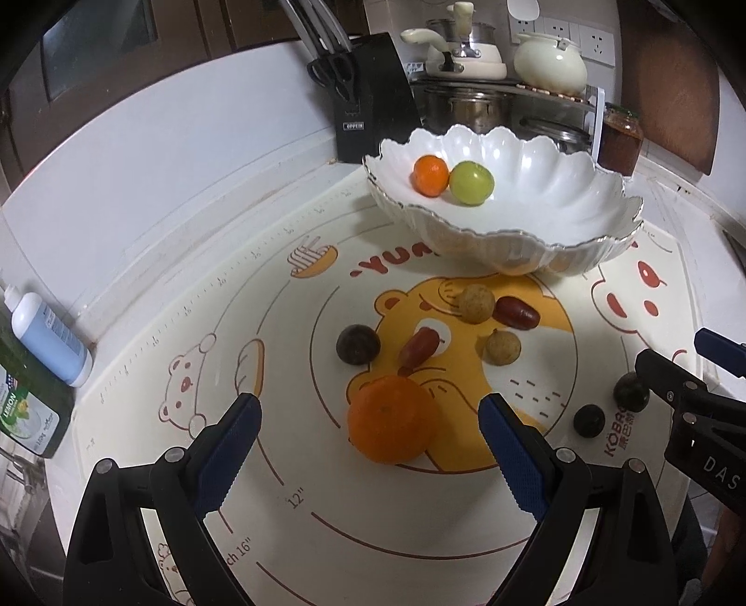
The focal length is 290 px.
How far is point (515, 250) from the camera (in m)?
0.152
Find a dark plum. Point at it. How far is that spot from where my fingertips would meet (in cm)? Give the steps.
Where the fingertips would meet: at (369, 391), depth ≈ 13.1 cm
Dark plum: at (357, 344), depth ≈ 17.6 cm
Forward = object depth - fingertip depth = 17.6 - 13.1 = 4.5 cm
Right of the fingertips ≈ -0.7 cm
Down from the fingertips ≈ -1.8 cm
Distance = √(forward² + right² + down²) = √(4.5² + (-0.7)² + (-1.8)²) = 4.9 cm
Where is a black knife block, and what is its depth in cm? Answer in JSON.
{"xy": [368, 93], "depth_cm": 33.5}
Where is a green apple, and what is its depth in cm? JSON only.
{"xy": [471, 182], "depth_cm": 25.4}
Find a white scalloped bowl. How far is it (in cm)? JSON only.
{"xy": [559, 223], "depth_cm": 24.6}
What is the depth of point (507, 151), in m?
0.307
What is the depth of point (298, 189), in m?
0.402
